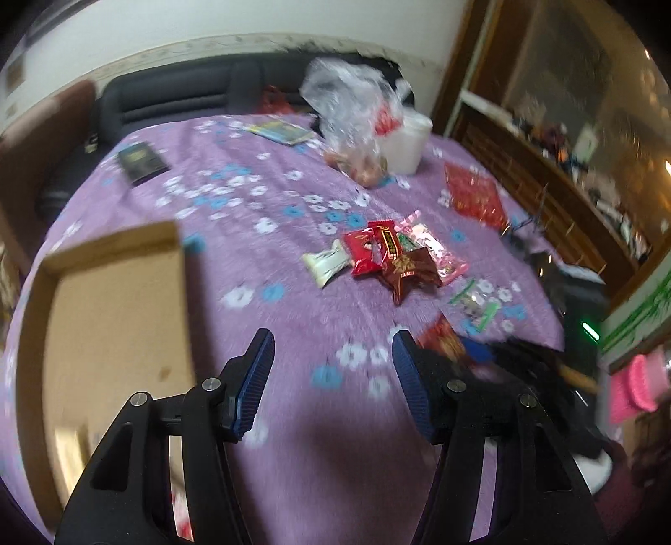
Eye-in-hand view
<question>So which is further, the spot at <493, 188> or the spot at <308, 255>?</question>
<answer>the spot at <493, 188></answer>
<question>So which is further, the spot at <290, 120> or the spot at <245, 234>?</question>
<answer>the spot at <290, 120></answer>
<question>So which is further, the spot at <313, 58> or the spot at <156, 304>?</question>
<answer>the spot at <313, 58></answer>
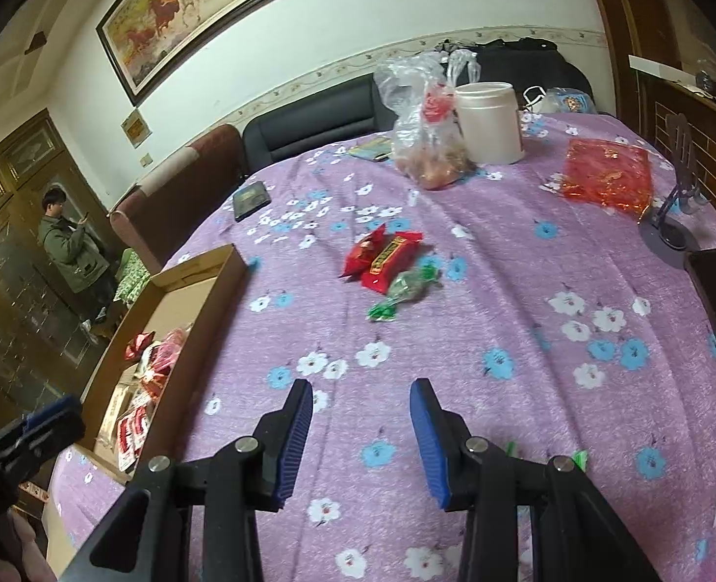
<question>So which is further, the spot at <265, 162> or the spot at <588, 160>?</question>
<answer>the spot at <265, 162></answer>
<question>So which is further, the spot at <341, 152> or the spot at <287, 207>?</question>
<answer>the spot at <341, 152></answer>
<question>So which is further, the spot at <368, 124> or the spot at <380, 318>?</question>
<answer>the spot at <368, 124></answer>
